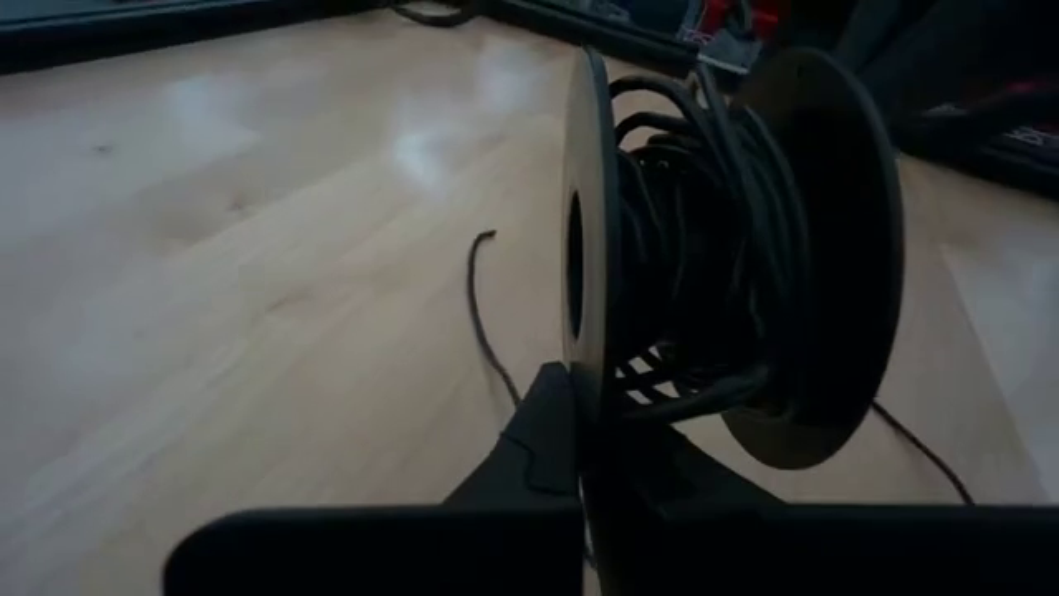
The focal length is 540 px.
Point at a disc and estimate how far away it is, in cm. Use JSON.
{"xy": [814, 106], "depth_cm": 8.0}
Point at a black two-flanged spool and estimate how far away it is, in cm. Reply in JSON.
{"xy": [733, 234], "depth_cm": 8.1}
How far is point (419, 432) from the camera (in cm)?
15.4
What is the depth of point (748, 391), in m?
0.08
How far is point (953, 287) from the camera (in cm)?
29.1
